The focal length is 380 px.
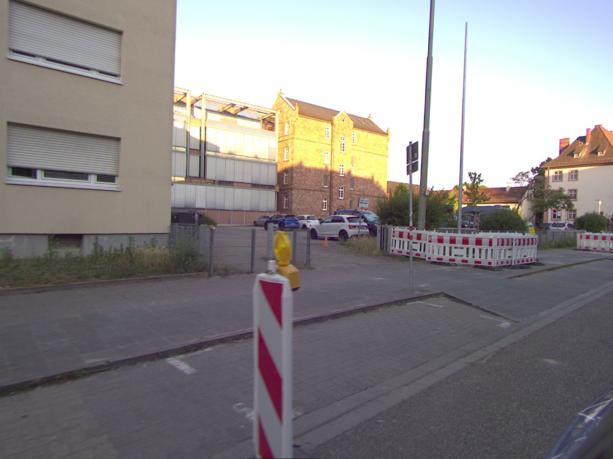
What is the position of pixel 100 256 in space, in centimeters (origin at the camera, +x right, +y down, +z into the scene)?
(-509, 64, 915)

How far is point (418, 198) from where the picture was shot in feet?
60.6

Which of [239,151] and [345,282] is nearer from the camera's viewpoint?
[345,282]

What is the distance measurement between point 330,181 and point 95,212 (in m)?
55.7

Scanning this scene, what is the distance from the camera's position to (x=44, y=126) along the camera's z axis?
893cm

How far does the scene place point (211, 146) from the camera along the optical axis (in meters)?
50.0

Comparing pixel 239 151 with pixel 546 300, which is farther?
pixel 239 151

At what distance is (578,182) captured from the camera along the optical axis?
6692cm

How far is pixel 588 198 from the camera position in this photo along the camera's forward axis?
216ft

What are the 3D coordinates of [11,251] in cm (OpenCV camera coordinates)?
(-677, 48, 836)

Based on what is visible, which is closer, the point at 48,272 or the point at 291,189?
the point at 48,272

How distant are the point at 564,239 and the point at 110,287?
30.2m

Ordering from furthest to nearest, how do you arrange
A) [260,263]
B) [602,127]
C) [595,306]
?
1. [602,127]
2. [260,263]
3. [595,306]

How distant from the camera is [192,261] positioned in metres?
8.80

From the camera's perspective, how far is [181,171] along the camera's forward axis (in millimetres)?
47621

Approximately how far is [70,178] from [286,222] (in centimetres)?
2424

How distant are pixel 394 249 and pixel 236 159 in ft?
134

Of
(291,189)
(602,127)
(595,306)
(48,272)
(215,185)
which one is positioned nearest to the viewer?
(48,272)

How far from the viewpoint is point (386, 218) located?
18.6m

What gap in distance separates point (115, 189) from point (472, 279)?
9.67 meters

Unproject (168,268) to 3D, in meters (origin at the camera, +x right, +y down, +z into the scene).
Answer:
(-3.11, 0.85, 8.45)

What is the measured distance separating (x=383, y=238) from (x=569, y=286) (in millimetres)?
7361

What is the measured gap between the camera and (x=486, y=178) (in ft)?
78.2
